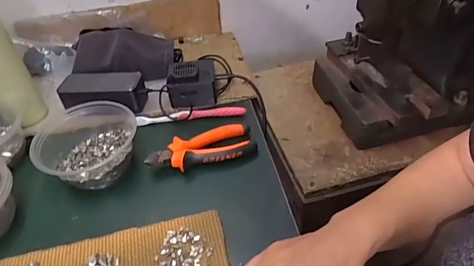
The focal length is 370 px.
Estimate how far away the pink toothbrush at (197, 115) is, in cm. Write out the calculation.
Edge pixels: (136, 121), (246, 109)
Actual size across the view ≈ 17.7 cm
Size in pixels = √((246 − 136)² + (121 − 109)²) = 111 px
Depth = focal length × actual size / size in pixels = 370 × 17.7 / 111 = 59.0 cm
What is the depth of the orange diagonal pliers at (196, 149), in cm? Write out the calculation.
Edge pixels: (144, 161), (248, 132)
Actual size across the view ≈ 15.5 cm
Size in pixels = √((248 − 144)² + (161 − 132)²) = 108 px
Depth = focal length × actual size / size in pixels = 370 × 15.5 / 108 = 53.1 cm
